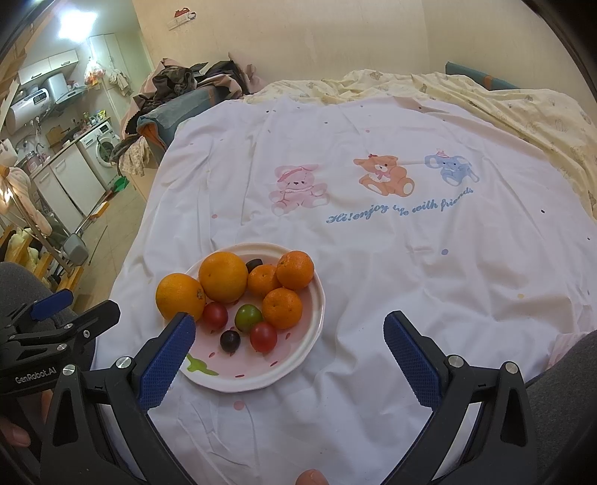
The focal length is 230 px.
Looking at the white printed sheet at column 410, row 284 and the point at column 228, row 181, the one further back is the point at column 228, row 181.
The point at column 402, row 147 appears at a camera distance of 438 millimeters.
The photo places the point at column 240, row 409 at a depth of 178 millimeters.
Out of the point at column 353, row 358 and the point at column 105, row 177, closest to the camera is the point at column 353, row 358.
Going straight from the white printed sheet at column 410, row 284 to the point at column 353, row 358 covers 124 millimeters.
The point at column 228, row 181 lies at a distance from the point at column 402, row 147 of about 392 millimeters.
The 3D distance between the point at column 426, row 120 and the point at column 263, row 126 comes to 491 millimeters.
